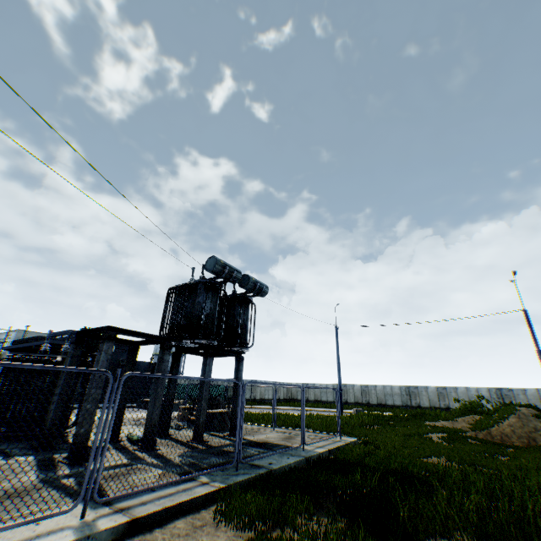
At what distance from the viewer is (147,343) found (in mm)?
10969

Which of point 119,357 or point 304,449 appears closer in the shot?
point 304,449

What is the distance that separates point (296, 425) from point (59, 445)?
1156 cm

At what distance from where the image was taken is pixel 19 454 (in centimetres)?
779

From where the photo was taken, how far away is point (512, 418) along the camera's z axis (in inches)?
550

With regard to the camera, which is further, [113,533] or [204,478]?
[204,478]

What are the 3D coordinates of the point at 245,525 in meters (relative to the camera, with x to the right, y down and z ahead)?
(-0.41, 4.21, 4.47)

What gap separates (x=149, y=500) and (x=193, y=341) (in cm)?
695

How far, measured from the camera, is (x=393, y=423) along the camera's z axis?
16.9m

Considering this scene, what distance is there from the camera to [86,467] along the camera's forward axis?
4445mm

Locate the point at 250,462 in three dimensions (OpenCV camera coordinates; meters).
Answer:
(-0.58, 5.61, 7.89)

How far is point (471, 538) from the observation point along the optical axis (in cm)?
415

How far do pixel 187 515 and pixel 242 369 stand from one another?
8471mm

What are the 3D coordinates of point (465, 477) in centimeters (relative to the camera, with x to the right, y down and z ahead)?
(495, 525, 688)

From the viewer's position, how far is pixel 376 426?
16.5 meters

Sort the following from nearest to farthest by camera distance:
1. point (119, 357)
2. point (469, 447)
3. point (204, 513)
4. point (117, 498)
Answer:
point (117, 498), point (204, 513), point (469, 447), point (119, 357)

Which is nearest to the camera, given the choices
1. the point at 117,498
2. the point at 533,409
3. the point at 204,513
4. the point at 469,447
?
the point at 117,498

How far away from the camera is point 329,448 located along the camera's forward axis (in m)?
10.4

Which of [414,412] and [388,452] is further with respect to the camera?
[414,412]

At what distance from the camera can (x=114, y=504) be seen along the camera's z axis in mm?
4805

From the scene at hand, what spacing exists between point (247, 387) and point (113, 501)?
40910 millimetres

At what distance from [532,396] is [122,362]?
2026 inches

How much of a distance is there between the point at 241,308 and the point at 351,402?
132 ft
